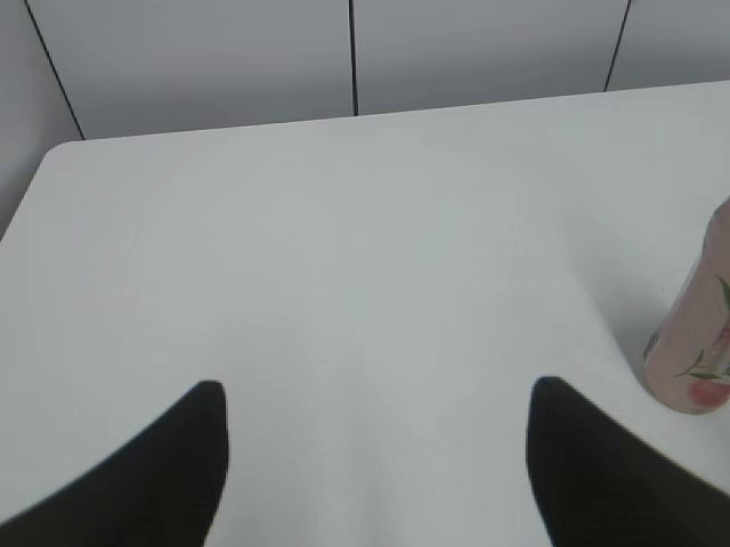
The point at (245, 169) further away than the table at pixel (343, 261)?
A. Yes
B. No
A
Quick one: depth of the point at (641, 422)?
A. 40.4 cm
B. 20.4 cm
A
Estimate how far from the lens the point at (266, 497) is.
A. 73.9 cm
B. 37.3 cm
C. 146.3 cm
B
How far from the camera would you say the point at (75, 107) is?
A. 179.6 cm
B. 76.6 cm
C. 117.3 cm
B
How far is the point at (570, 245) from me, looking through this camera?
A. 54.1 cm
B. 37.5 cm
A
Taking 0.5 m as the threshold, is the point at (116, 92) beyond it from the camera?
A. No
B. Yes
B
